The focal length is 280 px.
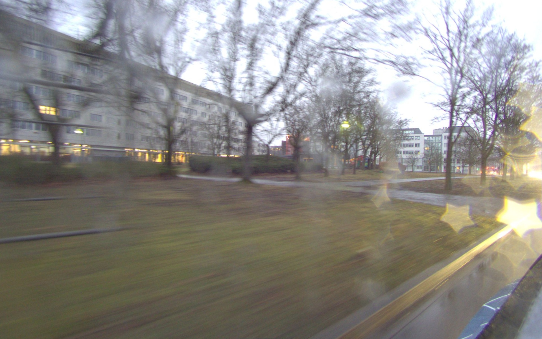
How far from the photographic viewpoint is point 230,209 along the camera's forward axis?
7632 mm

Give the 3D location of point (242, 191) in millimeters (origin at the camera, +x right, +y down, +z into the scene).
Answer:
(-1089, 1027, 12030)

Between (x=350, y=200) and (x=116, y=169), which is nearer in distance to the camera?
(x=350, y=200)

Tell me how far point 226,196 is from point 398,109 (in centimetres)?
4343

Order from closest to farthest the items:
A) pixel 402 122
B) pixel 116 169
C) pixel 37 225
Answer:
1. pixel 37 225
2. pixel 116 169
3. pixel 402 122

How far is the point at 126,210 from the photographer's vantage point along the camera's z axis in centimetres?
695

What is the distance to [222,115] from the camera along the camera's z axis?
29310 mm

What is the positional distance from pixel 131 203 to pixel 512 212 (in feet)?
42.1

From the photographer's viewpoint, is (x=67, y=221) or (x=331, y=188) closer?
(x=67, y=221)

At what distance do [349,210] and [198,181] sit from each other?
11.2 m

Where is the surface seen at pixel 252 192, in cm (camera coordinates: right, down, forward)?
(-60, 104, 1156)

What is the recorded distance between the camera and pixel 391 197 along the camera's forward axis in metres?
11.9

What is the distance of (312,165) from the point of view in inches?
1656

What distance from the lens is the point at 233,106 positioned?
13.6 metres

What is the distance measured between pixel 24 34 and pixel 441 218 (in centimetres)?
849

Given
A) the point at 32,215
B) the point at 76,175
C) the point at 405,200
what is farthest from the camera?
the point at 76,175

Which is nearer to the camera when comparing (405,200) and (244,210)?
(244,210)

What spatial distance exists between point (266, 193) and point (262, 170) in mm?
17958

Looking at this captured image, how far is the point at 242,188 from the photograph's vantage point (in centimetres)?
1302

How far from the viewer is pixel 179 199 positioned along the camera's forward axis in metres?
9.07

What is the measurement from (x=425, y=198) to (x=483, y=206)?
7.08 ft

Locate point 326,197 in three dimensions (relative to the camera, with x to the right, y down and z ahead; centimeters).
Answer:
(226, 114, 1075)

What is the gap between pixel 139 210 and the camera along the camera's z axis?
7.03 meters
